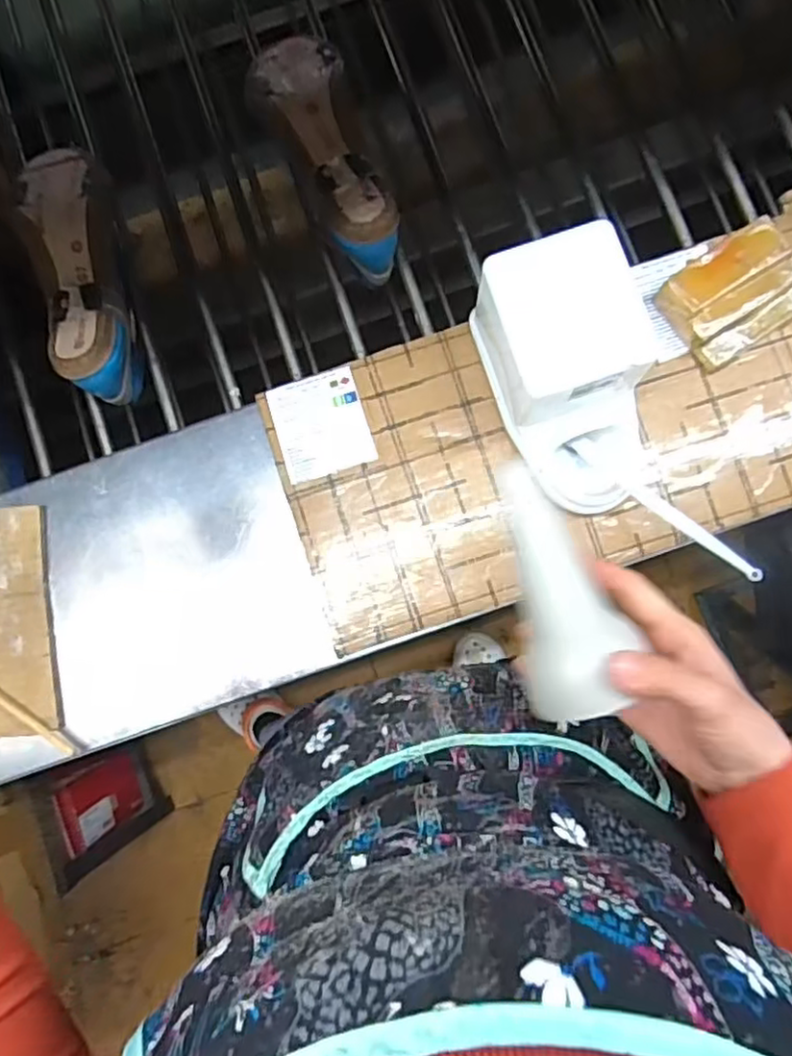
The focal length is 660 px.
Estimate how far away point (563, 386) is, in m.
0.446
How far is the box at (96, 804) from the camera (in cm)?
111.3
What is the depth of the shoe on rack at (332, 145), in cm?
61.0
